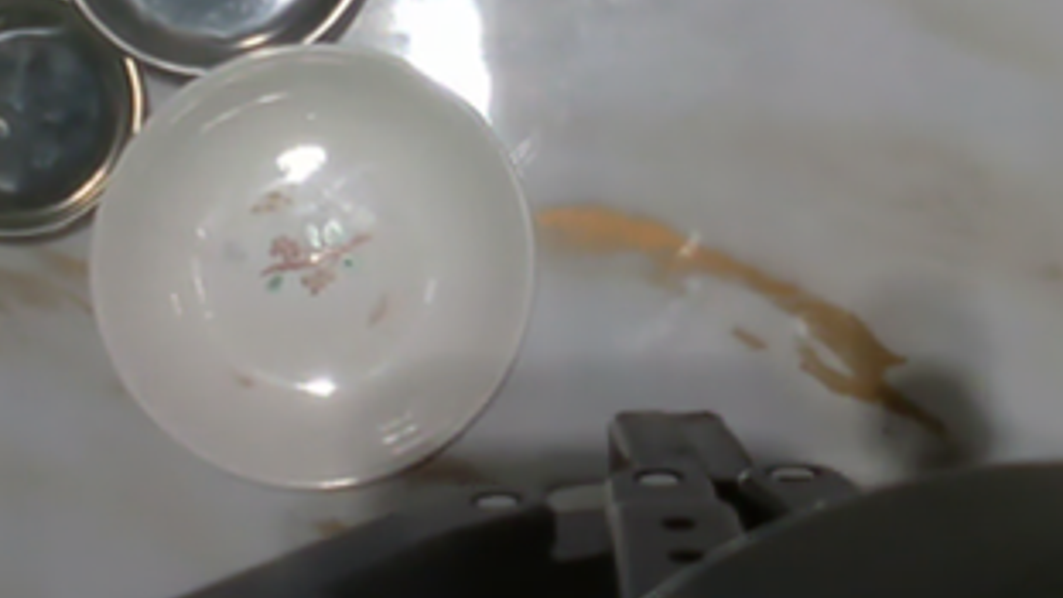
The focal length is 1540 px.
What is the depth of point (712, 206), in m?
0.375
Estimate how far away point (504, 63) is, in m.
0.378
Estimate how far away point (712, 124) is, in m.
0.376
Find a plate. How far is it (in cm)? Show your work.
Location: (309, 223)
Edge pixels: (93, 268), (531, 268)
Apparent size = 531 - 93 = 438 px
True size ~ 10.3 cm
Depth = focal length * true size / apparent size = 1540 * 10.3 / 438 = 36.2 cm
